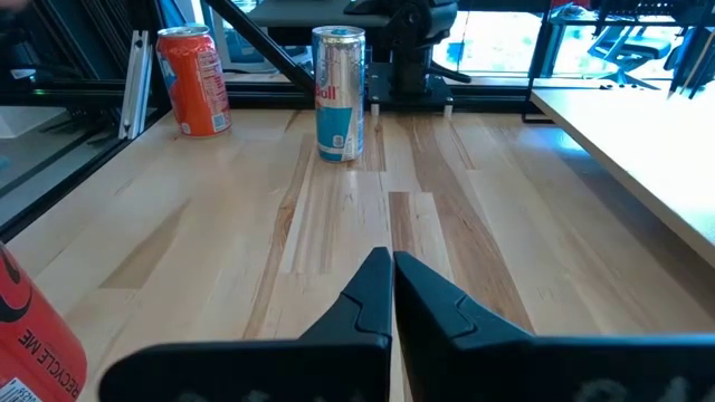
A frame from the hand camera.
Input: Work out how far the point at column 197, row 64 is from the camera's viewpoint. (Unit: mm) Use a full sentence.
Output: The distance between the lens and the point at column 197, row 64 is 405 millimeters.
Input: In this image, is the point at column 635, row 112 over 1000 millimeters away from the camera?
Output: no
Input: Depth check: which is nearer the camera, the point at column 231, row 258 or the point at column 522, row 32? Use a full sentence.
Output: Comparing the point at column 231, row 258 with the point at column 522, row 32, the nearer to the camera is the point at column 231, row 258.
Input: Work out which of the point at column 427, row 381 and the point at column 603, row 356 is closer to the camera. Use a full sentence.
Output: Between the point at column 603, row 356 and the point at column 427, row 381, the nearer to the camera turns out to be the point at column 603, row 356.
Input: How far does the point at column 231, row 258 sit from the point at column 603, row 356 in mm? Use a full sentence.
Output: The point at column 231, row 258 lies at a distance from the point at column 603, row 356 of about 280 millimeters.
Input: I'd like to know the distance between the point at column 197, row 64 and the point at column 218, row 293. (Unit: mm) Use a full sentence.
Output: A straight line from the point at column 197, row 64 to the point at column 218, row 293 would be 279 millimeters long.
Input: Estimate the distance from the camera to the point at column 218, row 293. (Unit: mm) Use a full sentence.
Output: The depth of the point at column 218, row 293 is 255 millimeters.
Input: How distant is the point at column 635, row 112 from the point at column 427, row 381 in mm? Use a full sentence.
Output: The straight-line distance between the point at column 427, row 381 and the point at column 635, row 112 is 505 millimeters.
